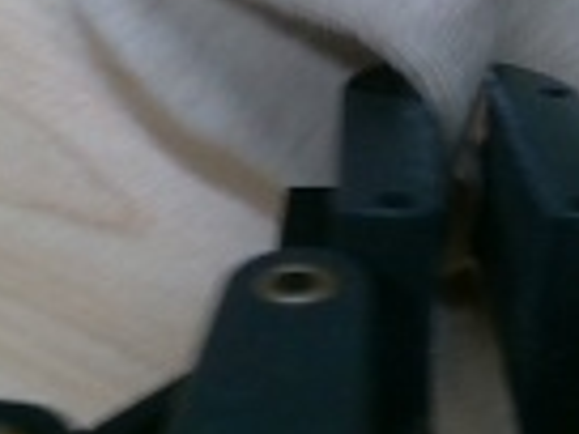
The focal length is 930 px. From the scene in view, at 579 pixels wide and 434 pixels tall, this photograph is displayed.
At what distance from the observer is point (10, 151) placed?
12.2 cm

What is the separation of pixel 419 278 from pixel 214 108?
0.037 metres

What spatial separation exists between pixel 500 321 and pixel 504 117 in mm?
19

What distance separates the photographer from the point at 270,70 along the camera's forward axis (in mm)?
102

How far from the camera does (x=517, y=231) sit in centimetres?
7.9

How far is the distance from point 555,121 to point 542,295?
2.0 cm

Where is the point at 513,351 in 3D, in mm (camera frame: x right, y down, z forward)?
(19, 11, 81)

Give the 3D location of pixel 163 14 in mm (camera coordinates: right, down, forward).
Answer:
(-14, -23, 107)

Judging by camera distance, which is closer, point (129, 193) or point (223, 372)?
point (223, 372)

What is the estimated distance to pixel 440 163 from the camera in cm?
8.1

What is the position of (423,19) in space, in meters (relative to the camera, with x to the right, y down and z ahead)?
(0.014, -0.021, 0.095)

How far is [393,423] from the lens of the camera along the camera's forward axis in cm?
7.8

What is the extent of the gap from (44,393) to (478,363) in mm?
49

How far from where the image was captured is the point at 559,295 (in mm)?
73

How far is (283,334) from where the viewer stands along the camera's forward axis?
0.066m

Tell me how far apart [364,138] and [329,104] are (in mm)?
15

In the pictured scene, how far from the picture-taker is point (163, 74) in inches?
4.17

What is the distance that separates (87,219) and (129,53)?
0.072 ft

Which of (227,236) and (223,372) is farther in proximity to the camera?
(227,236)

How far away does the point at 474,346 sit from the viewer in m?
0.105
